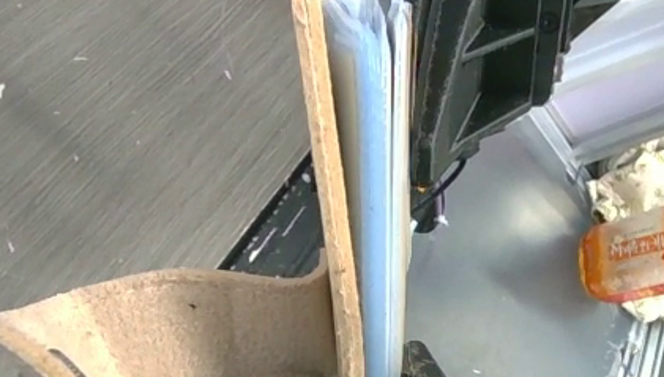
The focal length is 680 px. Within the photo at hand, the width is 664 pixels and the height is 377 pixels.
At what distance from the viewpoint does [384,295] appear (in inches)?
3.96

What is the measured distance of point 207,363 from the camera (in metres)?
0.120

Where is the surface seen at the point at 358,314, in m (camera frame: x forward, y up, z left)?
(0.099, -0.019, -0.004)

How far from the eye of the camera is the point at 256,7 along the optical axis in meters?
0.642

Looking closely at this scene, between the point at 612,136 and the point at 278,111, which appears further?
the point at 612,136

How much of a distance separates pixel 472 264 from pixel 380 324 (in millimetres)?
649

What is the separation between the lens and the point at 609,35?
1.616ft

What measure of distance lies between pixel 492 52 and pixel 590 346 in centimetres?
71.9

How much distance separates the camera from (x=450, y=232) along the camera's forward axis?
722 millimetres

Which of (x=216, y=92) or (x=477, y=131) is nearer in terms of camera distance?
(x=477, y=131)

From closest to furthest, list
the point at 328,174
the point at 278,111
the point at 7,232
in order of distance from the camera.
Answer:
the point at 328,174
the point at 7,232
the point at 278,111

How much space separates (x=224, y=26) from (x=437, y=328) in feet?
1.131

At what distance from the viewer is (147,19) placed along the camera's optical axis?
0.564 m

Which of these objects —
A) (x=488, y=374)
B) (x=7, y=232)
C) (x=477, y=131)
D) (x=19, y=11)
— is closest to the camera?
(x=477, y=131)

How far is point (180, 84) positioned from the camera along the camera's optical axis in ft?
1.853

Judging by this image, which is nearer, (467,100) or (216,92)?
(467,100)

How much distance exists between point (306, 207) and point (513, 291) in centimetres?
29.4

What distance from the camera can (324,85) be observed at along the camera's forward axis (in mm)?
96

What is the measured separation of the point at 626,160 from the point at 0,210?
0.775 m

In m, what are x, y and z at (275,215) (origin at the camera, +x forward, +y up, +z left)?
(0.584, -0.024, 0.047)

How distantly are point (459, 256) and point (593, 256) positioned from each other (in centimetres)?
23.6

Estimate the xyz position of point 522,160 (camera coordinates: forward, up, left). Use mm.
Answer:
(854, 35, -242)

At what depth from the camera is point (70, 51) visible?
1.682ft
